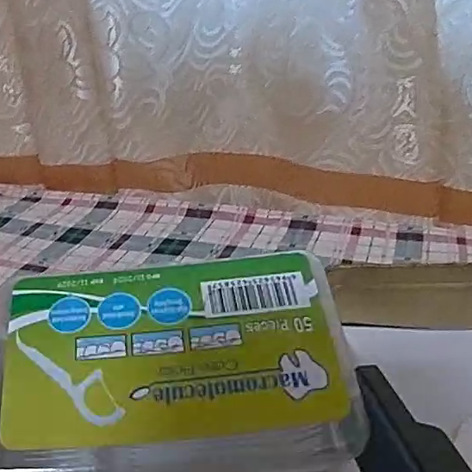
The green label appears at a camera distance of 4.0 in.
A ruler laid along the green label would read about 2.7 in.
